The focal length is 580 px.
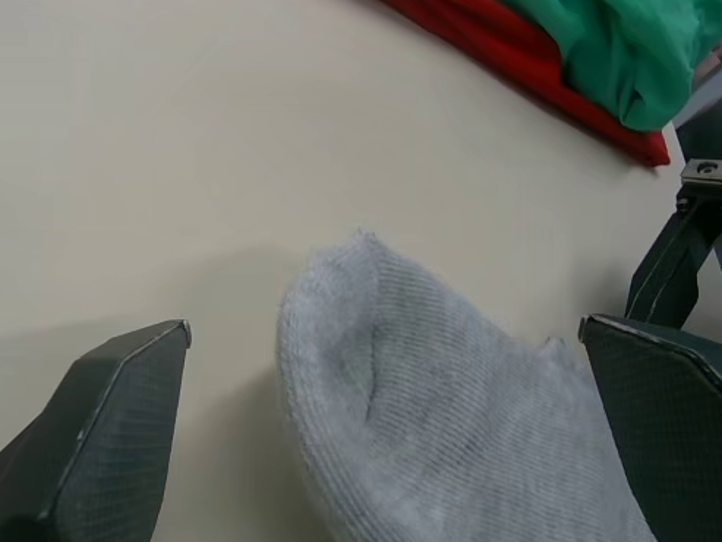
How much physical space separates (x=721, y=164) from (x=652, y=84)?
0.338ft

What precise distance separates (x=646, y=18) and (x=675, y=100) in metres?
0.04

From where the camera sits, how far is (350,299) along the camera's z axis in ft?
0.36

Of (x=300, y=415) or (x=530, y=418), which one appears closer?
(x=300, y=415)

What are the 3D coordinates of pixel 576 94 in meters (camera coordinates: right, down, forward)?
(0.106, -0.088, 0.295)

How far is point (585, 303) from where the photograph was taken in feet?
0.66

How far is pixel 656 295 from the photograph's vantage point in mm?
197

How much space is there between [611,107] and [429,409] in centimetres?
24.0

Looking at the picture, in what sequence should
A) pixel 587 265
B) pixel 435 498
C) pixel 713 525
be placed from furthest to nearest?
pixel 587 265
pixel 435 498
pixel 713 525

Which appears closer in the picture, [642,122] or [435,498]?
[435,498]

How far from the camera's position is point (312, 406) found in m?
0.09

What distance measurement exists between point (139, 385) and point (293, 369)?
23 millimetres

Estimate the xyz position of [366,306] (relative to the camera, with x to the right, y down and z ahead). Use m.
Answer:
(0.001, 0.007, 0.115)

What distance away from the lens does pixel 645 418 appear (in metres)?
0.08

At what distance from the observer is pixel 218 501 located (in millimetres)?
96

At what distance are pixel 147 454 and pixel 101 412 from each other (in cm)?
1.4

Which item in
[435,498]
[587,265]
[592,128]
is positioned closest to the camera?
[435,498]

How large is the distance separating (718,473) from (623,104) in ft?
0.88

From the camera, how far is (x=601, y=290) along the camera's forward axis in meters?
0.21

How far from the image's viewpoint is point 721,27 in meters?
0.29

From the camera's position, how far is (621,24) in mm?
280

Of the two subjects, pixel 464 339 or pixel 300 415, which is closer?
pixel 300 415

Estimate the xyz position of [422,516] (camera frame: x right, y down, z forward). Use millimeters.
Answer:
(11, 44, 103)
